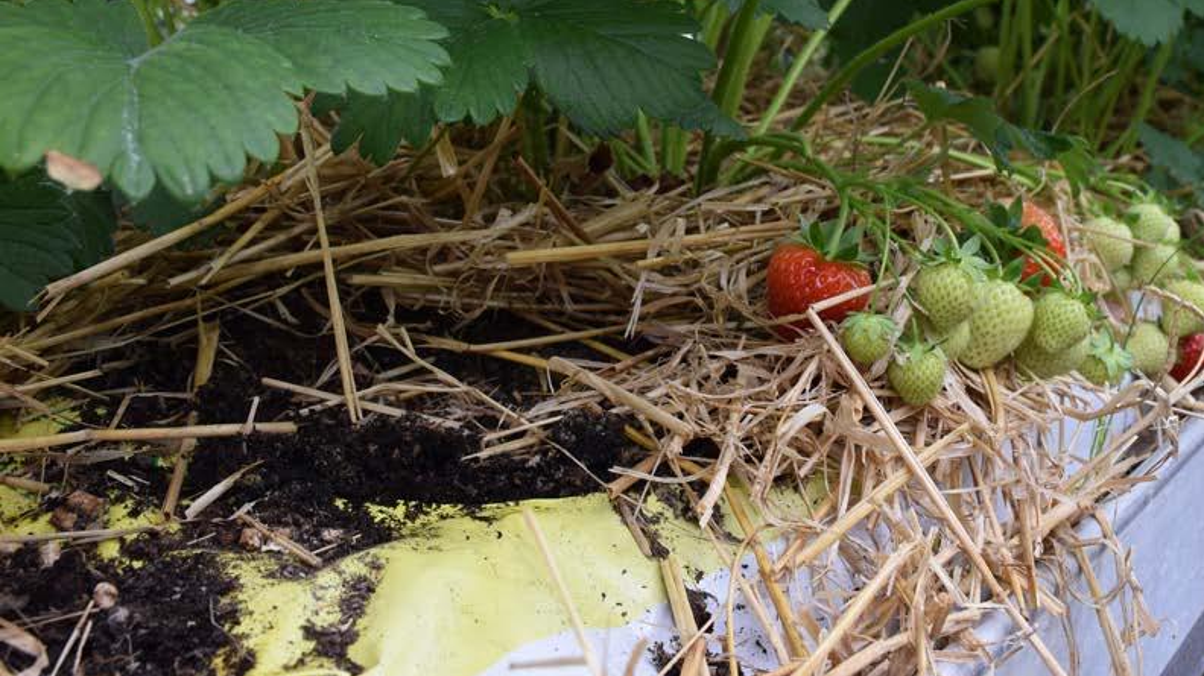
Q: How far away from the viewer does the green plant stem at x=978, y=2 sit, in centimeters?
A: 61.1 centimeters, roughly.
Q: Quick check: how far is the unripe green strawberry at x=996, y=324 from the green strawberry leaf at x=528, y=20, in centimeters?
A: About 17.9 centimeters.
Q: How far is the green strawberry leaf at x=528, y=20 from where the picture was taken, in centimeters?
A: Somewhere near 51.9 centimeters.
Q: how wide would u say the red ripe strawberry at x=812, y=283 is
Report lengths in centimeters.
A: Something like 3.4 centimeters.
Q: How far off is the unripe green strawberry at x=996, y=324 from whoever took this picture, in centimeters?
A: That's 55.3 centimeters.
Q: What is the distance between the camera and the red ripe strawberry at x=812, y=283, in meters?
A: Somewhere near 0.554 meters.
